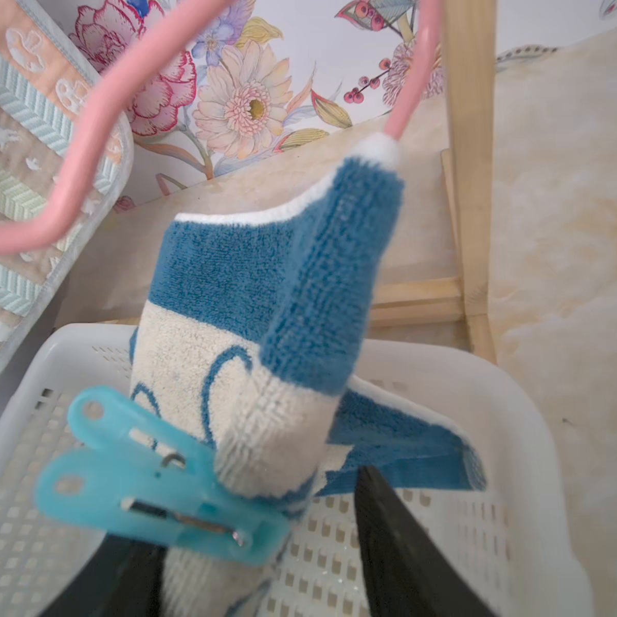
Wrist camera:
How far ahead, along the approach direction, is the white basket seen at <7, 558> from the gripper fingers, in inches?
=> 3.5 inches.
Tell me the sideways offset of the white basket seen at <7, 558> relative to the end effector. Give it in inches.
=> Best guess: 7.8 inches left.
